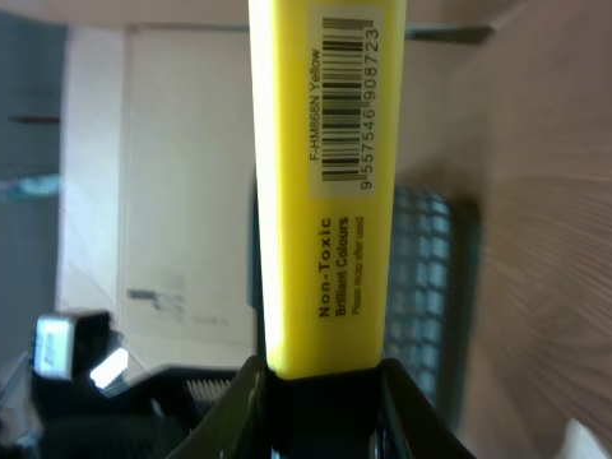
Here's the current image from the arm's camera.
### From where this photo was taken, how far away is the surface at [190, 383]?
13.3 in.

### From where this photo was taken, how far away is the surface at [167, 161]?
35.0 in.

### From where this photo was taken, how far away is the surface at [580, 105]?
11.0 in.

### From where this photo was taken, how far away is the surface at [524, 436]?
13.1 in.

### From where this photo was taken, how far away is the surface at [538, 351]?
12.6 in.

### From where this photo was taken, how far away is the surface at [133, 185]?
35.7 in.

